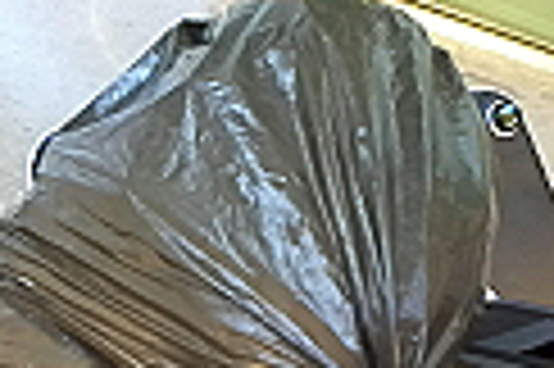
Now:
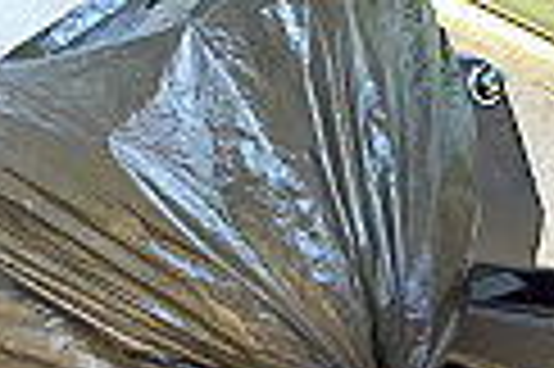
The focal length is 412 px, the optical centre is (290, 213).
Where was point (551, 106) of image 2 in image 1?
out of view
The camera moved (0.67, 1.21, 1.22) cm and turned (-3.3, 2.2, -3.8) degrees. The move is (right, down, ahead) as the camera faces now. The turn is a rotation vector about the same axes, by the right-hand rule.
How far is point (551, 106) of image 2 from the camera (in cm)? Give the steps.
Match in image 1: out of view, so can't triangulate
Depth by eye ≈ 100.3 cm
